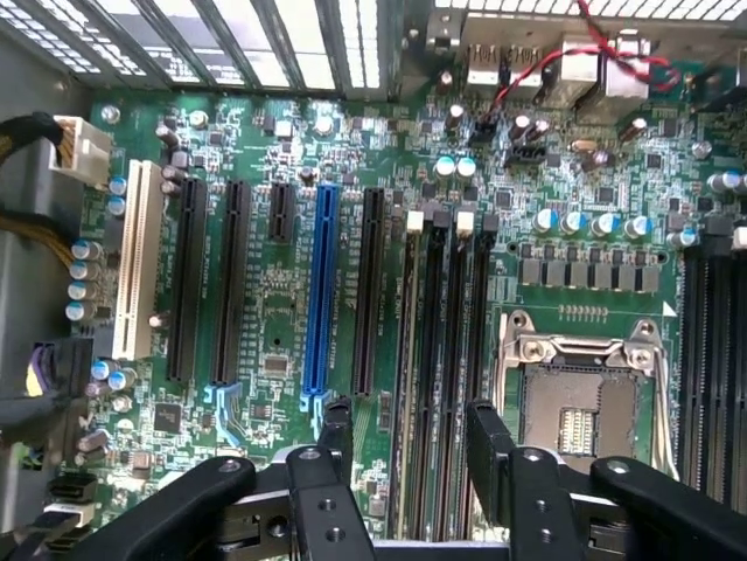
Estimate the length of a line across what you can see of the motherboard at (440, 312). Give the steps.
Physical size ≈ 27.0 cm
Edges: (69, 309), (681, 315)
Size in pixels = √((681 - 69)² + (315 - 309)²) = 612 px
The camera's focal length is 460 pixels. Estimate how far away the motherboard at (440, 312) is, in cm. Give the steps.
Depth = focal length × physical size / size in pixels = 460 × 27.0 / 612 = 20.3 cm
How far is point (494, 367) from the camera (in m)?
0.201
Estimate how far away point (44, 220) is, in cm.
19.1
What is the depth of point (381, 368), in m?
0.205
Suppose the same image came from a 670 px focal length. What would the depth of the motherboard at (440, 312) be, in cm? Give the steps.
Depth = focal length × physical size / size in pixels = 670 × 27.0 / 612 = 29.6 cm
